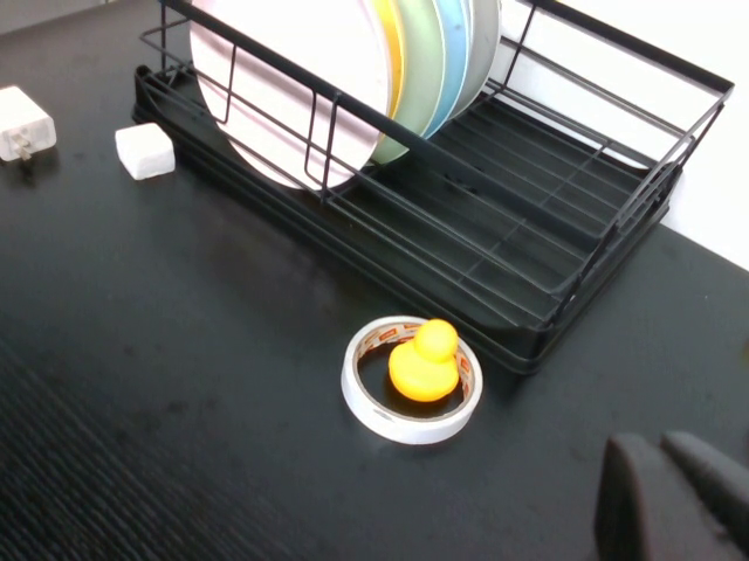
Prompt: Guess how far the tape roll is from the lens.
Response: about 435 millimeters

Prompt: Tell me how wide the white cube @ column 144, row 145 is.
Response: about 42 millimeters

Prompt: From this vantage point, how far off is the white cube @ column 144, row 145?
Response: about 569 millimeters

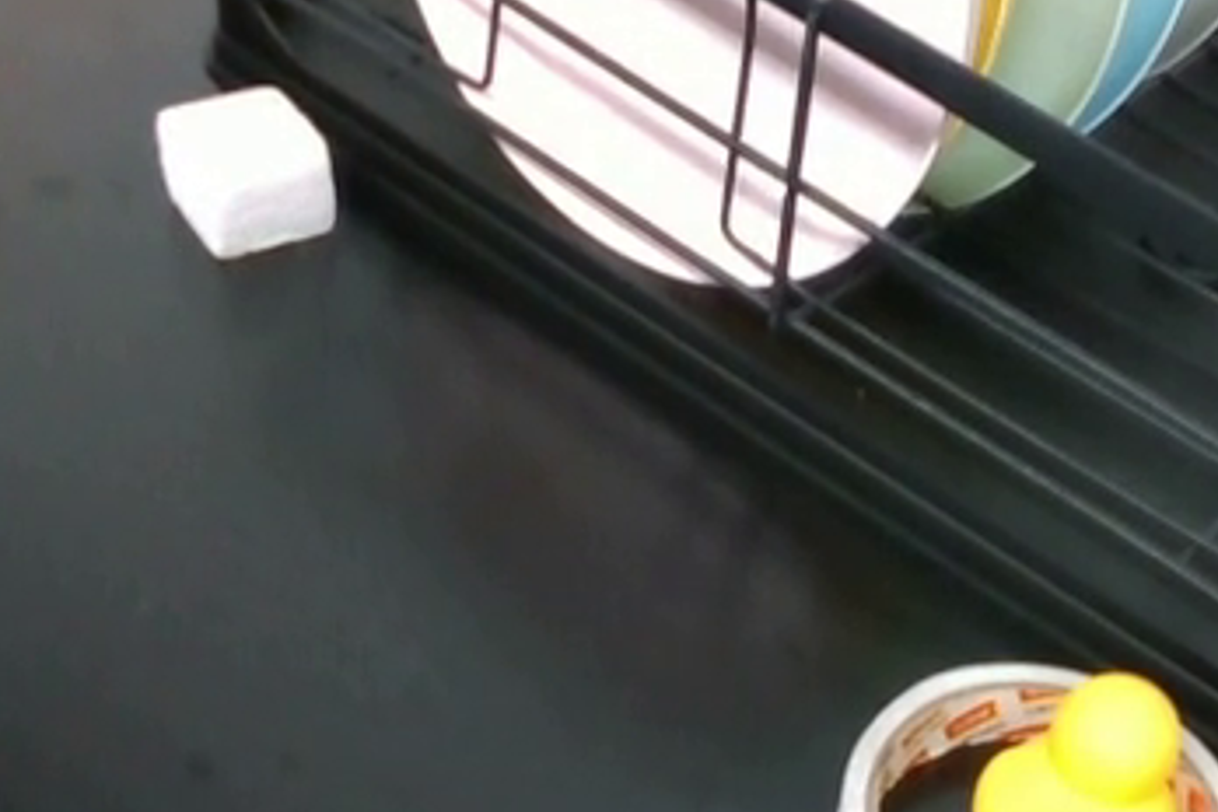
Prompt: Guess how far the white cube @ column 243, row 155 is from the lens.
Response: about 570 millimeters

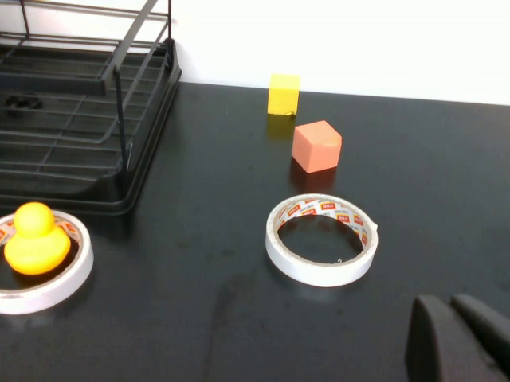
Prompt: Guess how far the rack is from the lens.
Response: about 546 millimeters

